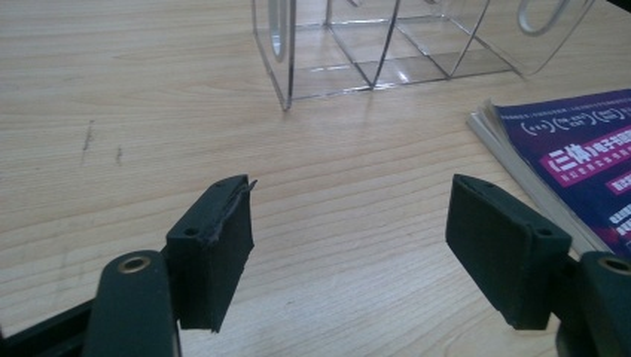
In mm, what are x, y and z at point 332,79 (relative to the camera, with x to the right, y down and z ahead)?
(15, -87, 284)

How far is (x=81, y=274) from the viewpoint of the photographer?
0.163 meters

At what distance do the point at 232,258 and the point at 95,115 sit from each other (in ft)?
0.697

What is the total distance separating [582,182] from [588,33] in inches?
11.43

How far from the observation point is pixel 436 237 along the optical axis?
19.4 centimetres

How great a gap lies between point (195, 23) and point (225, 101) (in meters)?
0.131

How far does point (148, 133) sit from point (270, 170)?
0.300ft

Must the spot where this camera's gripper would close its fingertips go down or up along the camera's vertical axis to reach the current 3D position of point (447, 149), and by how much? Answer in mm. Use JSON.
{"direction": "up", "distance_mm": 29}

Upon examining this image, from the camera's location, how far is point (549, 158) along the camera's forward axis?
9.03 inches

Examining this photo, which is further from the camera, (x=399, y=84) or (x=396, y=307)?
(x=399, y=84)

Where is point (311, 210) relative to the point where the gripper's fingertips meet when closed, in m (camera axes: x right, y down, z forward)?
(-0.012, 0.012, 0.085)

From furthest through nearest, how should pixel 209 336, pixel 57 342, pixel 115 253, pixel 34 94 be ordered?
pixel 34 94, pixel 115 253, pixel 209 336, pixel 57 342

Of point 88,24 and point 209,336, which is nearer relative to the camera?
point 209,336

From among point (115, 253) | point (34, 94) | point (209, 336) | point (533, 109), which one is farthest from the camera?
point (533, 109)

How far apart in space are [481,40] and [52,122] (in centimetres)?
40.4

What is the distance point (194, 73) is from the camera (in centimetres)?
27.2

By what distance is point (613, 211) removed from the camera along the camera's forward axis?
0.669 feet

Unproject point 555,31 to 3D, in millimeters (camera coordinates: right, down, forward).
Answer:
(209, -128, 279)

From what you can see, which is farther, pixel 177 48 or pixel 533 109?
pixel 177 48

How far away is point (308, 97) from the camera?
26.5 centimetres

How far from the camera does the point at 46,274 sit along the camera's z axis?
0.528 feet

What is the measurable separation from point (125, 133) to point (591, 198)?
31.5cm

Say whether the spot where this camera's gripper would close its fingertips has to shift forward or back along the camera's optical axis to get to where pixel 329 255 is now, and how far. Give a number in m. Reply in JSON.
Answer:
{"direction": "forward", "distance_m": 0.068}

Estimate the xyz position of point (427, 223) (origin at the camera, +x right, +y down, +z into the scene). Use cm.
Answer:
(6.9, 2.8, 19.9)

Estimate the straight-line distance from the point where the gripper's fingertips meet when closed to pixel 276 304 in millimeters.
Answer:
79

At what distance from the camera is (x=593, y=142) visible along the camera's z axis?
24.6 centimetres

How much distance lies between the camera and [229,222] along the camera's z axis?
0.080 meters
